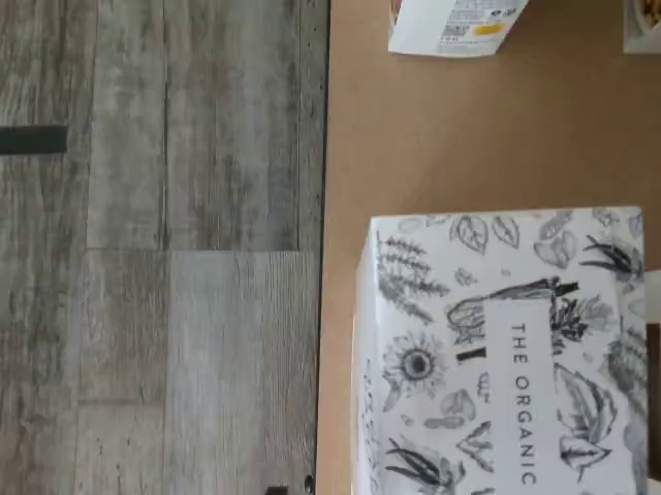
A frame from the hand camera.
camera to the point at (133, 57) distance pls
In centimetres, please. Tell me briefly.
Its depth is about 41.3 centimetres.
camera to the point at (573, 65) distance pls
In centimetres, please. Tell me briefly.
Its depth is about 33.9 centimetres.
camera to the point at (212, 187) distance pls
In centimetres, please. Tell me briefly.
Its depth is about 40.6 centimetres.
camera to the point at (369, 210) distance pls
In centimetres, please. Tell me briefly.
Its depth is about 33.2 centimetres.
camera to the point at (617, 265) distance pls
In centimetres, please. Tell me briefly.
Its depth is about 14.3 centimetres.
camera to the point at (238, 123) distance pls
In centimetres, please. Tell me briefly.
Its depth is about 41.1 centimetres.
